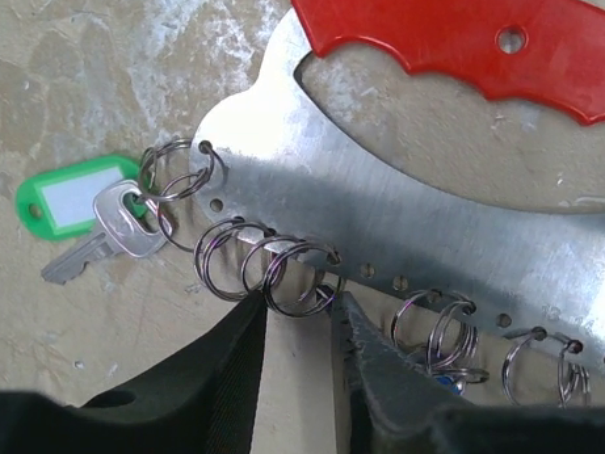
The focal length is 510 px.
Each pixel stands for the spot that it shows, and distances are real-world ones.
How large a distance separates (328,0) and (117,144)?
7.9 centimetres

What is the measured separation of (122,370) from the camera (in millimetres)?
177

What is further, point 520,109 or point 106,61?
point 106,61

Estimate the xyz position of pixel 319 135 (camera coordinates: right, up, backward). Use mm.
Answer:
(5, 26, -144)

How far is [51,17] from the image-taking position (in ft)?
0.529

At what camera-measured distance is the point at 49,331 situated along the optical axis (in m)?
0.182

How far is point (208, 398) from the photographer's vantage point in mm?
76

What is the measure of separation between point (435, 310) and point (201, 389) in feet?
0.279

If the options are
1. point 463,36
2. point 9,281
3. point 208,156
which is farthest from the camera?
point 9,281

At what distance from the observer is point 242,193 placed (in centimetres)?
15.3

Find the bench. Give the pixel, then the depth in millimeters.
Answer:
(33,7), 162 millimeters

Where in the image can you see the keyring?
[453,230]

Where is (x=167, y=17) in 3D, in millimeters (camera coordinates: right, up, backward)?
(-40, 62, -152)

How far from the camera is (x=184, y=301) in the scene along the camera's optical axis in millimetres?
167

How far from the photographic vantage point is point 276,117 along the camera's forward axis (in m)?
0.147

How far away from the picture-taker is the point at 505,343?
14.2cm

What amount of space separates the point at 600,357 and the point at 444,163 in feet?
0.224

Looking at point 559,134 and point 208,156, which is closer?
point 559,134

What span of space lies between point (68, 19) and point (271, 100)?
0.232 feet
